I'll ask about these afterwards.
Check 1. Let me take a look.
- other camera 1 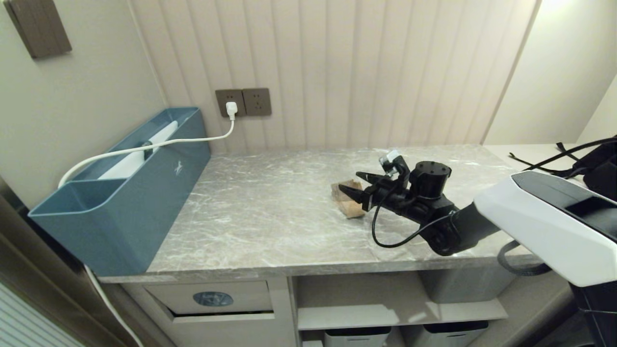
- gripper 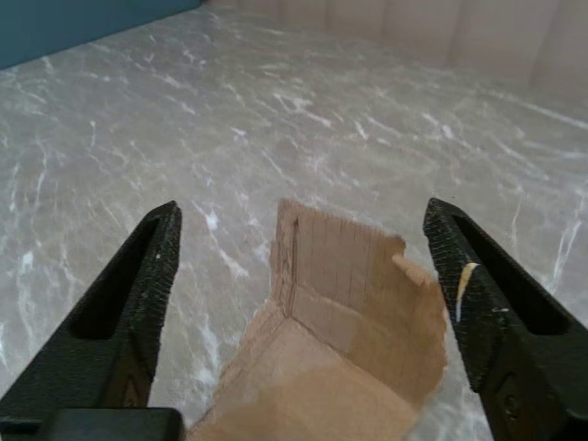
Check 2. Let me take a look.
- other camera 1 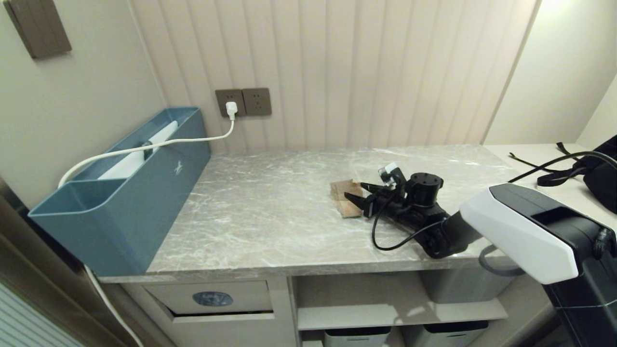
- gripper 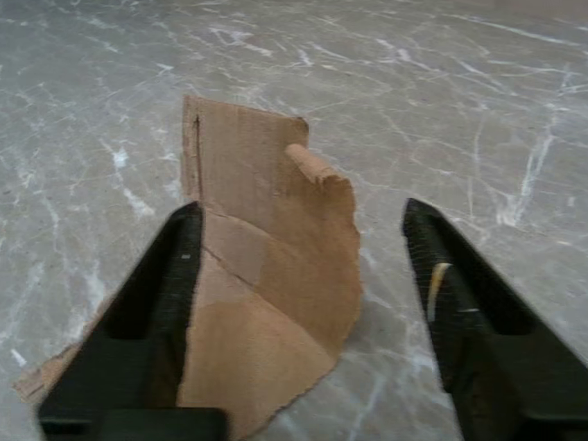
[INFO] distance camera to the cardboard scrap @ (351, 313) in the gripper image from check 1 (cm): 17
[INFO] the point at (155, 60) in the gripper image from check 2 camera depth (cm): 28
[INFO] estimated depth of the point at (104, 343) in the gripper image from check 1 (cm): 7
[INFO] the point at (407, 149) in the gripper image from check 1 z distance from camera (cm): 30
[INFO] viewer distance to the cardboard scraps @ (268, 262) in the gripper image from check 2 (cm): 13
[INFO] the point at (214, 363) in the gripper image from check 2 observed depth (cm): 12
